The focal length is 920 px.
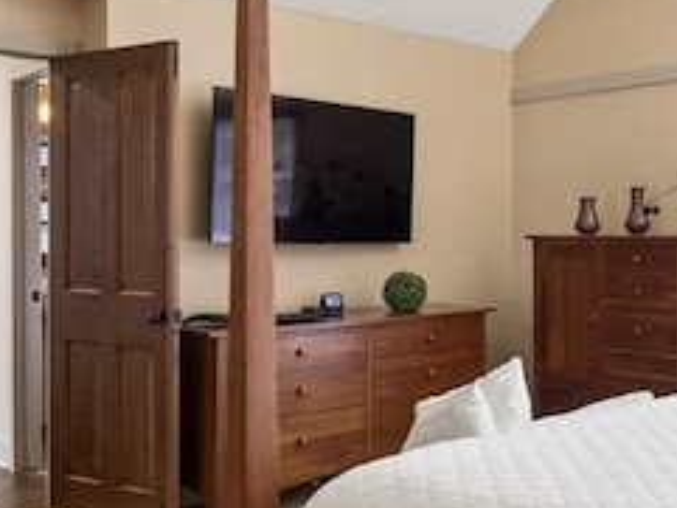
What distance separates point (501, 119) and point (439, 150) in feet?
1.81

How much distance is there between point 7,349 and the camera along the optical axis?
16.6 feet

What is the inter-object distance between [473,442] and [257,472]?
1.46 feet

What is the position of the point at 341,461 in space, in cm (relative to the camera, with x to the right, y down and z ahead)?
(3, 97, 433)

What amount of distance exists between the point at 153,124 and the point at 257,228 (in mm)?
2334

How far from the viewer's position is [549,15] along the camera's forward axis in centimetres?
545

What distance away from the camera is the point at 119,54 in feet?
13.5

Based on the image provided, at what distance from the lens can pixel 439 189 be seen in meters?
5.40

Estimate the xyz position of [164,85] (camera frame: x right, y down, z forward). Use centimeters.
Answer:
(-69, -69, 395)

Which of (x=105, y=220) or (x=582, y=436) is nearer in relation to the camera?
(x=582, y=436)

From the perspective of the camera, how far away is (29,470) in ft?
16.5

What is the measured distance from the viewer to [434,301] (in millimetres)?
5354

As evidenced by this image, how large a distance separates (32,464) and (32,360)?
553 millimetres

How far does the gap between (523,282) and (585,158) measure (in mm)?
880

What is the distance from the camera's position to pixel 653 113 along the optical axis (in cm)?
480

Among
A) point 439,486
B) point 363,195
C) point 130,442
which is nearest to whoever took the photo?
point 439,486

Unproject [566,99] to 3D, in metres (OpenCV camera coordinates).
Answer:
(1.36, -0.92, 5.33)

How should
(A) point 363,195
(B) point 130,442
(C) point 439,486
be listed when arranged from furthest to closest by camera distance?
(A) point 363,195 > (B) point 130,442 > (C) point 439,486

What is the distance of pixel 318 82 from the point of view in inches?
194

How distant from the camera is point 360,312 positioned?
479 cm

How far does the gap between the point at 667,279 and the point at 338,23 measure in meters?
2.22
